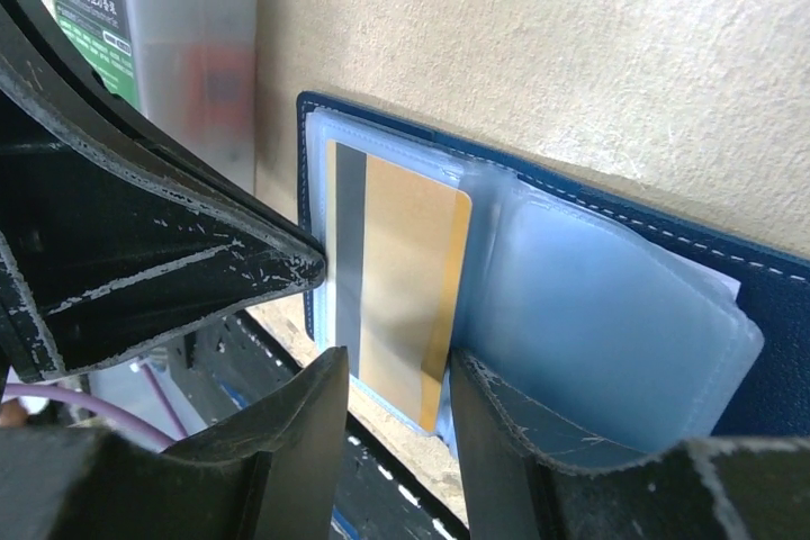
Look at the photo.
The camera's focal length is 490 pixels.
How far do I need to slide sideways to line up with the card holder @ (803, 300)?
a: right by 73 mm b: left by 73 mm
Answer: a
